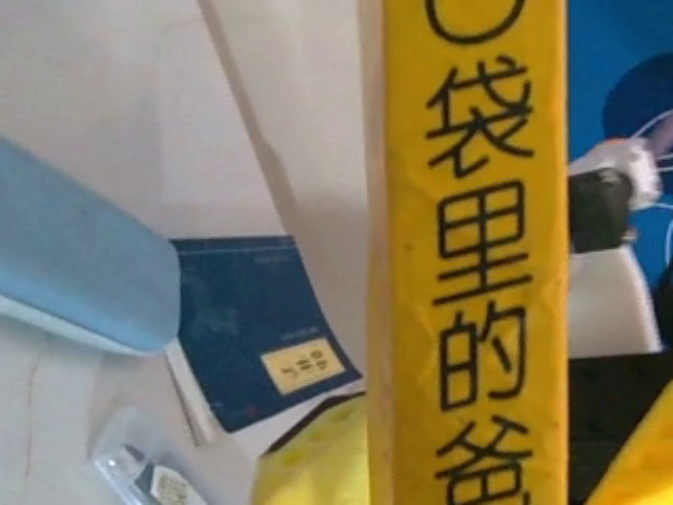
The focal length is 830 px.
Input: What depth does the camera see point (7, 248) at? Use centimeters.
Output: 39.0 cm
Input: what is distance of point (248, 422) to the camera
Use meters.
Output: 0.530 m
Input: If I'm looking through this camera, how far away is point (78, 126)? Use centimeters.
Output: 51.9 cm
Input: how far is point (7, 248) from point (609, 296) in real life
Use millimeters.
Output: 271 mm
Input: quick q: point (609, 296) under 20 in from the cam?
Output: yes
